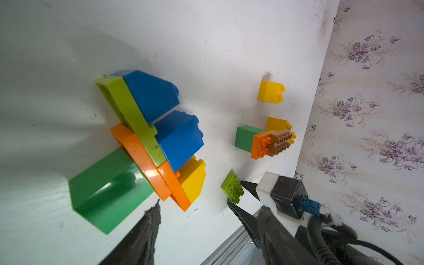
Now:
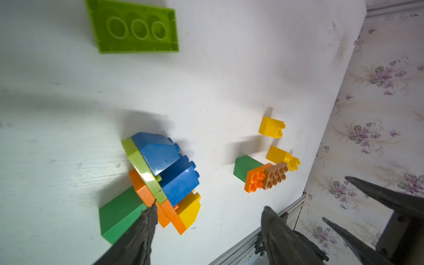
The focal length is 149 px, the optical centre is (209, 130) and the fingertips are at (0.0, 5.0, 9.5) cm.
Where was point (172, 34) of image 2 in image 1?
out of view
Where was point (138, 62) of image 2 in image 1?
out of view
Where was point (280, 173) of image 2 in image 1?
[284, 139]
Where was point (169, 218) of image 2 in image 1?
[169, 188]
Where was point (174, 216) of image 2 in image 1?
[176, 186]
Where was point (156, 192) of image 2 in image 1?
[151, 148]
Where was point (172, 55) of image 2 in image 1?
out of view
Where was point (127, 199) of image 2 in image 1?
[112, 162]
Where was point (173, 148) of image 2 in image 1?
[171, 89]
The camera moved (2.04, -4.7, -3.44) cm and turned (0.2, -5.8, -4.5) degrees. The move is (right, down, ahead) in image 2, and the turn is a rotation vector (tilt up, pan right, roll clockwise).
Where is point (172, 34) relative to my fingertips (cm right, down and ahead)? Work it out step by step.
Same point in image 1: out of view, so can't triangulate
Estimated depth ≈ 13.6 cm
Right of the camera ≈ -3.3 cm
Down from the camera ≈ -8.2 cm
From the fingertips = (right, down, depth) - fingertips = (-3.3, -8.2, 13.6) - (0.0, 5.0, 9.5) = (-3.3, -13.2, 4.1) cm
Between the fingers? no
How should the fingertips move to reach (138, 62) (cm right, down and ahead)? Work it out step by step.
Same point in image 1: out of view, so can't triangulate
Estimated depth ≈ 13.4 cm
Right of the camera ≈ -6.4 cm
Down from the camera ≈ -5.8 cm
From the fingertips = (right, down, depth) - fingertips = (-6.4, -5.8, 13.4) - (0.0, 5.0, 9.5) = (-6.4, -10.8, 3.9) cm
Between the fingers? no
